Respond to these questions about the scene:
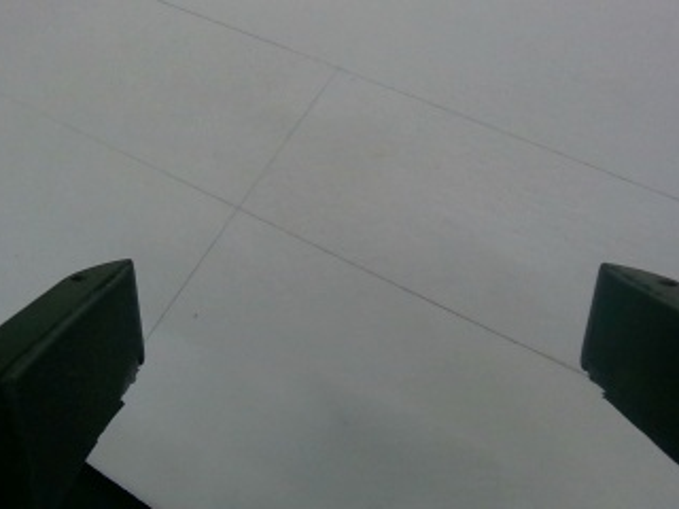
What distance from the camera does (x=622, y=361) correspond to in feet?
0.287

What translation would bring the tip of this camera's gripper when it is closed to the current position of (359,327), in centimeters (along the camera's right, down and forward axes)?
(0.4, 2.2, 6.4)

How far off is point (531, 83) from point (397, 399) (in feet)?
0.553

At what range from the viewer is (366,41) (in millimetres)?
240

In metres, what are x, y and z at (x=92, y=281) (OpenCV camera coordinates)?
(-0.044, 0.005, 0.081)

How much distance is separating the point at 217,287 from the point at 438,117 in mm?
129

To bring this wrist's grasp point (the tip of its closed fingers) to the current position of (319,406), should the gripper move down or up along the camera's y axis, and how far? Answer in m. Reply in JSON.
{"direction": "down", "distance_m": 0.048}

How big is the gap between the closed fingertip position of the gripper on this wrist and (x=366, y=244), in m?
0.080

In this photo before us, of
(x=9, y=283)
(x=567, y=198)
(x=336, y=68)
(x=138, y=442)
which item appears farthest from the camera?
(x=336, y=68)

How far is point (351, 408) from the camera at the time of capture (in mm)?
164

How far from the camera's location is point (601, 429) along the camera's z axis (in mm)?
165

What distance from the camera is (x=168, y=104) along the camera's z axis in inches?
8.61

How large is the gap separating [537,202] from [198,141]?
154mm

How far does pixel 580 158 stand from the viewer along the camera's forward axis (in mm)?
214

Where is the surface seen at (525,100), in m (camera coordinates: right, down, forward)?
(0.090, -0.075, 0.227)

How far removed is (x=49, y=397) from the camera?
0.204 ft

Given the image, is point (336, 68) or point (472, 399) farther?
point (336, 68)

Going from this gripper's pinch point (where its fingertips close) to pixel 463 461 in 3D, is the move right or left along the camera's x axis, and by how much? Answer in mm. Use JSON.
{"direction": "right", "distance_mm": 39}

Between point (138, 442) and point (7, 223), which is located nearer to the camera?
point (138, 442)

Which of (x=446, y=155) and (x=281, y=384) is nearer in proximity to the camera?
(x=281, y=384)

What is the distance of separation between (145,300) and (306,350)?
0.219ft

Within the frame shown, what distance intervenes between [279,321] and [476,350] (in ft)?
0.246

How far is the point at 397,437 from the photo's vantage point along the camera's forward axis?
161 mm

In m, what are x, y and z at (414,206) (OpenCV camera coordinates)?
(0.032, -0.020, 0.200)

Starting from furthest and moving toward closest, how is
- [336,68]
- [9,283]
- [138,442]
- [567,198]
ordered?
[336,68] > [567,198] > [9,283] > [138,442]

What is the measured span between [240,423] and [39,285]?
99 mm

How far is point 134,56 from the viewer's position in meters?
0.231
